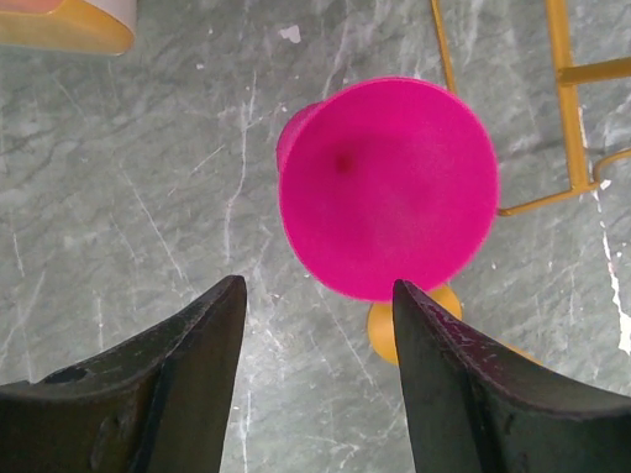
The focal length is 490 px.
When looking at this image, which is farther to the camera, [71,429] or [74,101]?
[74,101]

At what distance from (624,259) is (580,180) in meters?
0.12

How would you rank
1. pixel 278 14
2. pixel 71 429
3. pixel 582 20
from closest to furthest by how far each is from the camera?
pixel 71 429 < pixel 278 14 < pixel 582 20

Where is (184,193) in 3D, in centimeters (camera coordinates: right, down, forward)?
(-8.9, -3.0, 33.1)

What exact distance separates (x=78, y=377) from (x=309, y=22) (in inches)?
11.32

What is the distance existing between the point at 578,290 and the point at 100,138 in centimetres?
37.4

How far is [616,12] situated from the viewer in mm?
331

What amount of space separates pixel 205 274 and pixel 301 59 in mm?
162

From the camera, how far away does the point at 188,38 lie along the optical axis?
0.31 m

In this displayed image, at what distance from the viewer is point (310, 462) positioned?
396 mm

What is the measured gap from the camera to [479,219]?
18.6 centimetres

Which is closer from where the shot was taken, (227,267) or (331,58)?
(331,58)

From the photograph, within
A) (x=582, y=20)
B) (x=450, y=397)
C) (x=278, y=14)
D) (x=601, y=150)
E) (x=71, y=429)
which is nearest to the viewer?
(x=71, y=429)

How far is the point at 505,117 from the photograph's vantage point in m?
0.34

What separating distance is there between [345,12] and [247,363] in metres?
0.26

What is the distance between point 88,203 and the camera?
0.33 meters

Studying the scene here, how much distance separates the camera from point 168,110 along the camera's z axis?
1.036 ft

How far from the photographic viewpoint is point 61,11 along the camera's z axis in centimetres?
14.6

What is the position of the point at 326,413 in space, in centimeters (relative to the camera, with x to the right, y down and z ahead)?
(0.9, 14.0, 38.6)

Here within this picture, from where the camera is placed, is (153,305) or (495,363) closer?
(495,363)

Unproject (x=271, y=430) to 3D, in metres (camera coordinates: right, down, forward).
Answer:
(-0.035, 0.153, 0.384)

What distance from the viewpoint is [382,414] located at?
39.2 centimetres

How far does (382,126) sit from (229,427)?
0.884ft
